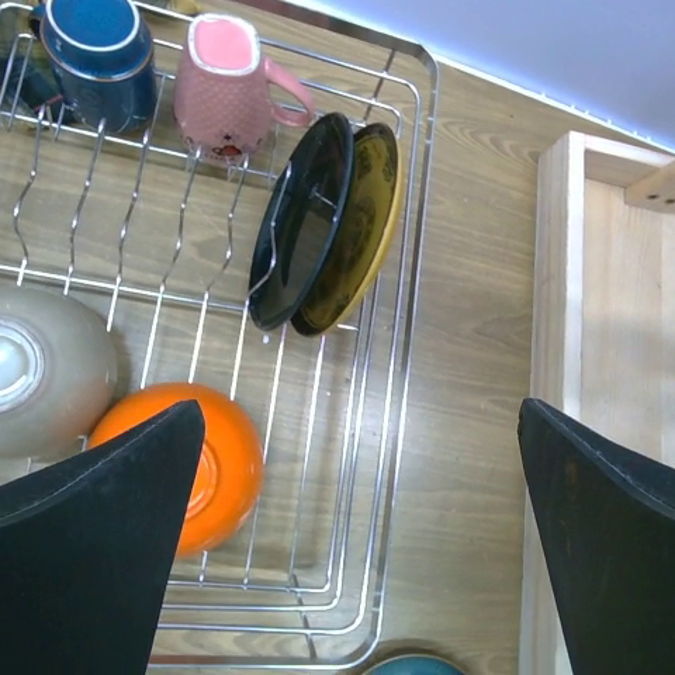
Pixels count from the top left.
Operator: Splitting the image down the middle and listing items per half, on which half's list, right or left, does the pink cup @ (222, 92) not appear?
Robot: right
Operator: Approaching the pink cup @ (222, 92) to sweep it over to the blue cup @ (96, 49): come at it from the right or left, in camera terms?
Robot: right
Operator: To bring the blue cup @ (96, 49) within the gripper's grasp, should the gripper travel toward the camera image's left side?
Robot: yes
